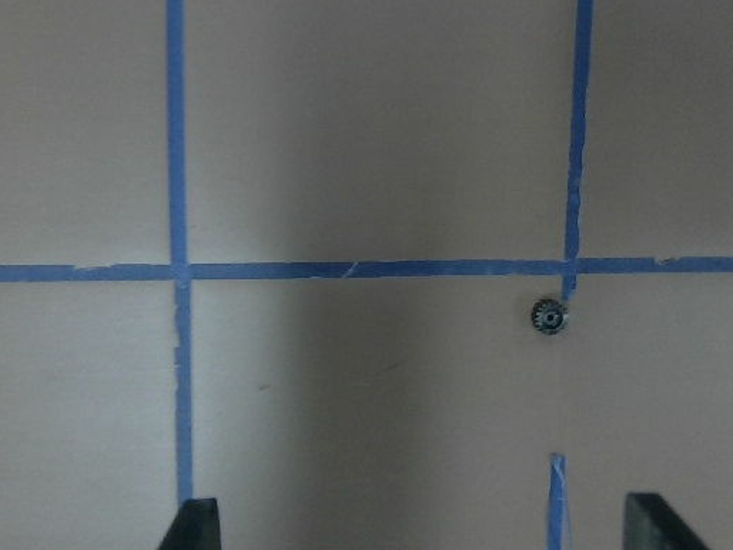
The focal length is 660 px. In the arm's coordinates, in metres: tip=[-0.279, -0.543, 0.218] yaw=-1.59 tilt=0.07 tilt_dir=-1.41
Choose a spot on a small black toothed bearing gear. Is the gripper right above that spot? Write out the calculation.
Small black toothed bearing gear: pixel (551, 312)
Where the gripper would land: (359, 322)
Error right in the picture ≈ 0.120 m
Error up in the picture ≈ 0.003 m
Picture right, in the arm's axes = (cos(yaw), sin(yaw)) = (cos(-1.59), sin(-1.59)) = (-0.019, -1.000)
Picture up, in the arm's axes = (-sin(yaw), cos(yaw)) = (1.000, -0.019)
Move = error right * picture right + error up * picture up = 0.120 * (-0.019, -1.000) + 0.003 * (1.000, -0.019) = (0.001, -0.120) m
Goal = tip + move = (-0.279, -0.543) + (0.001, -0.120) = (-0.278, -0.663) m
Distance to move = sqrt(0.001^2 + (-0.120)^2) = 0.120 m
Lined up (within 0.02 m)? 0.120 >= 0.02, so no
